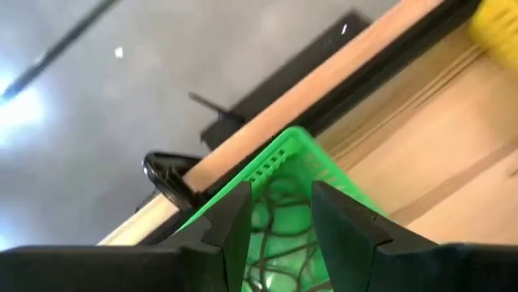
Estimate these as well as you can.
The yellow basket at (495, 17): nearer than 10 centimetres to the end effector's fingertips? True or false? False
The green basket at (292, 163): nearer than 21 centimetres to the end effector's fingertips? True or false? True
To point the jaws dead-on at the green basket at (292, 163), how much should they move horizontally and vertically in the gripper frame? 1.5 centimetres right; 2.9 centimetres down
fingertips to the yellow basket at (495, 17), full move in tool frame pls 14.0 centimetres right; 7.7 centimetres up; 8.9 centimetres forward
